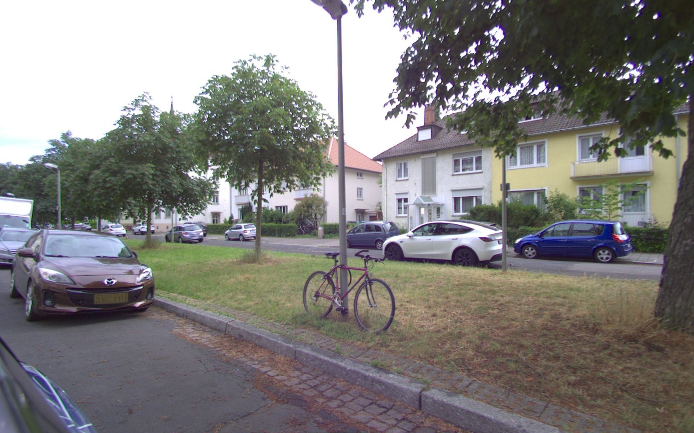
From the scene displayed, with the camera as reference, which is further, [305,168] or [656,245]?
[656,245]

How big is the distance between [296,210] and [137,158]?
1823cm

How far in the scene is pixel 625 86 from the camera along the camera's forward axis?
4.31m

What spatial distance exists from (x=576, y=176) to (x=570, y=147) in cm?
173

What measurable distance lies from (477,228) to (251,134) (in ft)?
25.6

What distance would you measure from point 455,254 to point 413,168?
690 inches

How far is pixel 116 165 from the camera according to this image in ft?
56.3

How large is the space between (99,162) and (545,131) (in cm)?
2471

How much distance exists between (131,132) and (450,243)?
14955mm

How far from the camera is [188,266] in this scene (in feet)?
31.5

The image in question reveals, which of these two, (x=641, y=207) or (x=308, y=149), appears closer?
(x=308, y=149)

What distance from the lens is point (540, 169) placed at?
22.6 meters

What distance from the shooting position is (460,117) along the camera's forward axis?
22.2 ft

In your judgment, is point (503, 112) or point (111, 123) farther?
point (111, 123)

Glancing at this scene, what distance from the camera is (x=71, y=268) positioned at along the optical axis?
555cm

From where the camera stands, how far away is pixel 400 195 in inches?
1177

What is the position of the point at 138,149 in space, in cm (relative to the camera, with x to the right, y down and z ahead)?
(-963, -304, 1713)

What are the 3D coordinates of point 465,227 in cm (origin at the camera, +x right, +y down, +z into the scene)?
(417, 40, 1218)

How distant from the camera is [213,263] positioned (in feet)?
32.6

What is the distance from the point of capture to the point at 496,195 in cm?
2444

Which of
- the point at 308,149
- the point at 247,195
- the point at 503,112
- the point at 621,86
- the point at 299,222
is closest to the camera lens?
the point at 621,86

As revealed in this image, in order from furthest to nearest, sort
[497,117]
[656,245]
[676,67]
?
[656,245] → [497,117] → [676,67]

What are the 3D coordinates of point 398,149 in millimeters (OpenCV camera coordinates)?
(4676, -5245, 29786)
